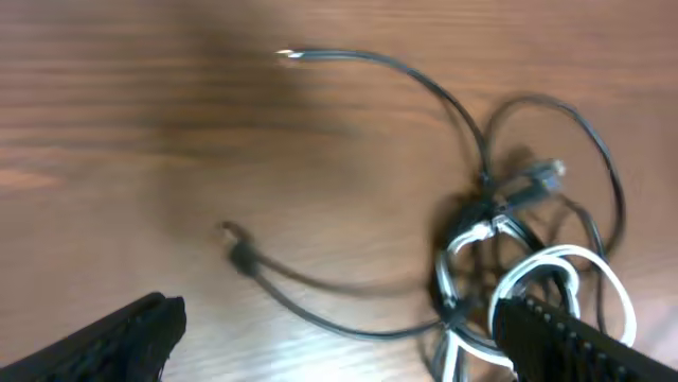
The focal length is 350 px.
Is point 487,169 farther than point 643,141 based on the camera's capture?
No

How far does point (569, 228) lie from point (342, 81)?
0.22 m

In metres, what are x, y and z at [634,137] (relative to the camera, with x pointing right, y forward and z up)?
(0.266, 0.309, 0.049)

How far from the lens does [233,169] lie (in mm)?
220

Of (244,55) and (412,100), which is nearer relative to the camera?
(244,55)

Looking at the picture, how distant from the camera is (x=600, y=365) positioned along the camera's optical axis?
61 millimetres

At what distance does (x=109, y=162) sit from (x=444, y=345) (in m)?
0.25

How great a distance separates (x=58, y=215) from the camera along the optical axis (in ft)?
0.63

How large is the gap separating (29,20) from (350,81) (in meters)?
0.20

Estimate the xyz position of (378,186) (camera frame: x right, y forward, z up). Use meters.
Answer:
(0.026, 0.243, 0.004)

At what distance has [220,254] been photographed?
0.21 m

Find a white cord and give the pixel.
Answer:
(556,253)

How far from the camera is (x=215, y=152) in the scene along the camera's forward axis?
0.22 m

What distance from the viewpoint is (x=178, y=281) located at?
0.672 ft

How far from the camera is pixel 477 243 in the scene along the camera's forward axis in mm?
257

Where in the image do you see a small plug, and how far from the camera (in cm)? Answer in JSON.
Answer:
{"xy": [235, 253], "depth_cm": 21.3}

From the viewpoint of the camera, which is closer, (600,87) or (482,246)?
(482,246)

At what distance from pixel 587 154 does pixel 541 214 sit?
74mm

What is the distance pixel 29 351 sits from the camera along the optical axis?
183 millimetres
